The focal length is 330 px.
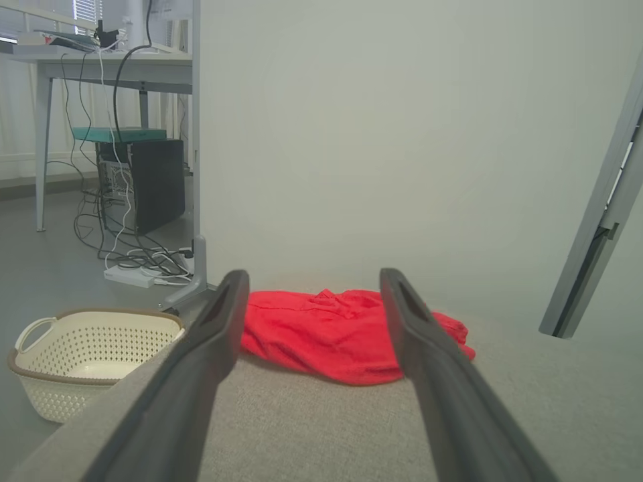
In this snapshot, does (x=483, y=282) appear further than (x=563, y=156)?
Yes

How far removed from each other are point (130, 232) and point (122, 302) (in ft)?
2.231

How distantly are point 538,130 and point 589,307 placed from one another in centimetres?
38.5

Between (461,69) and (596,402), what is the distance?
0.613 m

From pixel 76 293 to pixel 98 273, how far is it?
17.0cm

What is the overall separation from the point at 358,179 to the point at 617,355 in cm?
57.5

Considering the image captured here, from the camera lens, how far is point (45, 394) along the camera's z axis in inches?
23.43

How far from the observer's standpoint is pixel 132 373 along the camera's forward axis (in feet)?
1.077

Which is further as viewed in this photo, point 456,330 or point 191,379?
point 456,330

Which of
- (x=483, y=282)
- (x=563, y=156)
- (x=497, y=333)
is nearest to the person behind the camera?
(x=497, y=333)

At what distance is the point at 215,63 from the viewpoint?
89.4 cm

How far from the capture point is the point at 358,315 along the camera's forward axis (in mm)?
377

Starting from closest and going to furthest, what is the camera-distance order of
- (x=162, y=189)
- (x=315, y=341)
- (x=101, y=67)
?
(x=315, y=341) < (x=101, y=67) < (x=162, y=189)

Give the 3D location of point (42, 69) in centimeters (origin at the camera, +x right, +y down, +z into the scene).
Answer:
(-114.7, -70.6, 132.2)

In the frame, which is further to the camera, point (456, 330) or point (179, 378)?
point (456, 330)

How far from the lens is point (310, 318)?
1.163 ft

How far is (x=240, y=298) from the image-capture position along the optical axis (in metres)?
0.092

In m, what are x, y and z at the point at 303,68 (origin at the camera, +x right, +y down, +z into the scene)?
(-0.042, -0.411, 0.797)

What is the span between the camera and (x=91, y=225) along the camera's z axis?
1.763 metres

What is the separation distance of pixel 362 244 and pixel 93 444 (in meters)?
0.680

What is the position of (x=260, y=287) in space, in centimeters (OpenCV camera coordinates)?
(-19.0, 14.5, 101.8)

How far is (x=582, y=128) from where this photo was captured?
1.986ft

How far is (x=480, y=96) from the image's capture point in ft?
2.168
